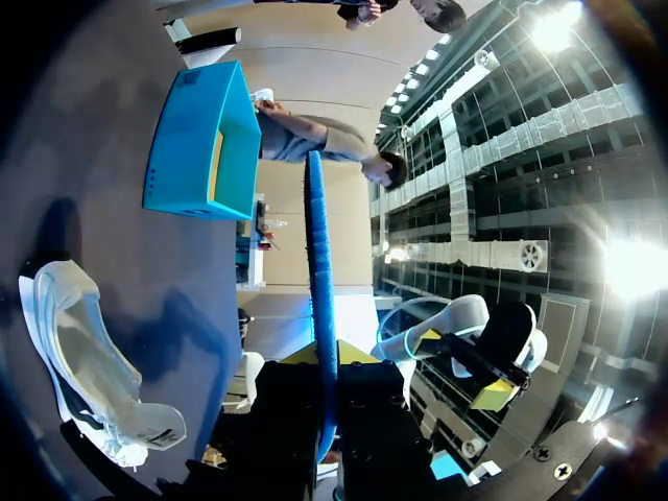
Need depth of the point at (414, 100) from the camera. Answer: 4.61 meters
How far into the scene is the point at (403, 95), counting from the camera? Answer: 4.66 meters
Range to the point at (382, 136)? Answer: 6.10 meters
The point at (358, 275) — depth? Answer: 2.46 meters
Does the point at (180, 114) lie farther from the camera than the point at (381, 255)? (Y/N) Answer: N
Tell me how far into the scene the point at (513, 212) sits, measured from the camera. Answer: 2.83 meters
